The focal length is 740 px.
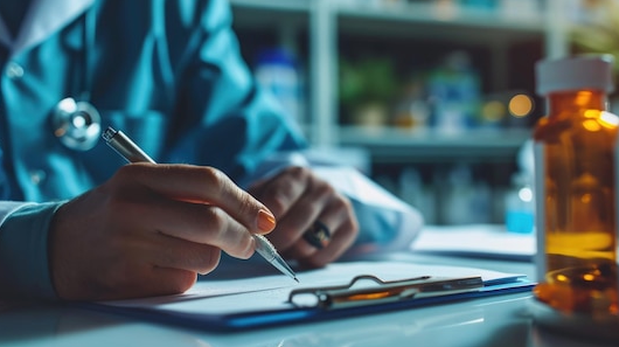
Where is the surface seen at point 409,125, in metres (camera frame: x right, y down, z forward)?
(0.33, -0.16, 2.43)

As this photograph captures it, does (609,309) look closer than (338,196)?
Yes

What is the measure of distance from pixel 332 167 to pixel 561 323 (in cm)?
68

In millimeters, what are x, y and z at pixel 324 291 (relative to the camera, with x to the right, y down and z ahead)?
(10, 77, 482)

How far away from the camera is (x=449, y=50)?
111 inches

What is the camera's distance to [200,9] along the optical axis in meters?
1.25

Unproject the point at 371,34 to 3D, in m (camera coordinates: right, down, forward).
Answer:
(0.23, -0.51, 2.69)

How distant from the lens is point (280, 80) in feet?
7.09

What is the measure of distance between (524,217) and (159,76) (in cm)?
61

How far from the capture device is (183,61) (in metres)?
1.19

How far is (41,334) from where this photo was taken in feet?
1.54

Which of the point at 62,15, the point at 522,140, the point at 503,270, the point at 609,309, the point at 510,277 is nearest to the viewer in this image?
the point at 609,309

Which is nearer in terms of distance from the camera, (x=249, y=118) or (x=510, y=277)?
(x=510, y=277)

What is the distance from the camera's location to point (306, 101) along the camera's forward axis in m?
2.27

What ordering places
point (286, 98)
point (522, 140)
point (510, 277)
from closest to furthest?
point (510, 277) < point (286, 98) < point (522, 140)

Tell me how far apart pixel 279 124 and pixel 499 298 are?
0.69 m

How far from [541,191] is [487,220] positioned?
2182mm

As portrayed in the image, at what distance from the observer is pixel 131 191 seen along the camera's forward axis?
566mm

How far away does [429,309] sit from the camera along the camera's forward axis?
0.52 m

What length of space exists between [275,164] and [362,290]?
0.60 meters

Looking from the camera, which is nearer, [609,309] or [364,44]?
[609,309]

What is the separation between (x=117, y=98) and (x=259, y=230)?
0.57 meters

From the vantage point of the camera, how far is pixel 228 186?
21.6 inches
